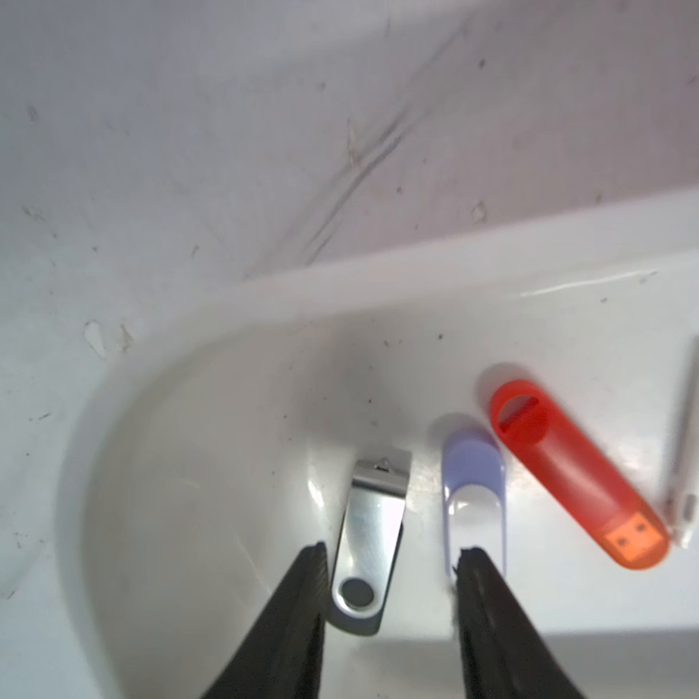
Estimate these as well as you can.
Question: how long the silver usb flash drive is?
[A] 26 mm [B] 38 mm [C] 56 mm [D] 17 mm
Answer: [C]

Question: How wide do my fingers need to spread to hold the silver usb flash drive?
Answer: 19 mm

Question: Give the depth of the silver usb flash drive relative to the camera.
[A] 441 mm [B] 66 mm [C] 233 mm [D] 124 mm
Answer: [D]

